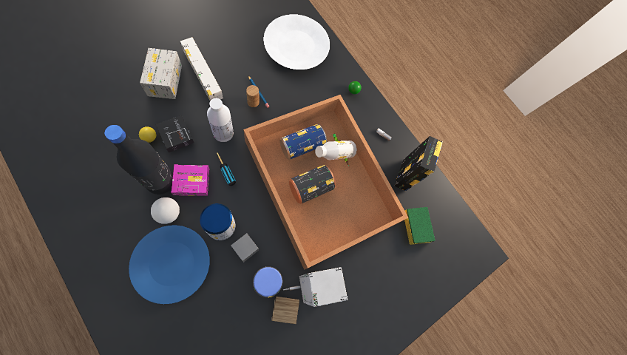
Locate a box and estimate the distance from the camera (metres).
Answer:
(190, 180), 0.889 metres

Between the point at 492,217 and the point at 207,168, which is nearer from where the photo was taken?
the point at 207,168

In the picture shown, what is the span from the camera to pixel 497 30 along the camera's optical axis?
8.060 feet

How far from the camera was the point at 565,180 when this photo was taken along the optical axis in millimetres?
2139

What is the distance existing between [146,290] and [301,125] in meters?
0.598

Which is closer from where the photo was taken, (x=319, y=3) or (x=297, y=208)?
(x=297, y=208)

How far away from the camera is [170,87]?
93.1 cm

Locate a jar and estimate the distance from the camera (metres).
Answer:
(268,282), 0.767 metres

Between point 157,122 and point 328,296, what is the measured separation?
2.216ft

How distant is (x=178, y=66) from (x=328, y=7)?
162.8 centimetres

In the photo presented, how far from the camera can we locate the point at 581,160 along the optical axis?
2.206 meters

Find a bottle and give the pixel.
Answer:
[336, 150]

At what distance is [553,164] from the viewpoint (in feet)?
7.097

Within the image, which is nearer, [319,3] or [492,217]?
[492,217]

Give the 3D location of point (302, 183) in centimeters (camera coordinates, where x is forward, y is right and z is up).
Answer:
(88.1, -2.8, -1.6)

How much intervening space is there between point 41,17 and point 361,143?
102.1 cm

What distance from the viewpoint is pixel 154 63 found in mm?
936

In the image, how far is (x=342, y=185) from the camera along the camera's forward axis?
0.974 metres

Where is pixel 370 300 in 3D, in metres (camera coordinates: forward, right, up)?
(0.889, 0.151, -0.325)

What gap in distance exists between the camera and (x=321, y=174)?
89.6cm
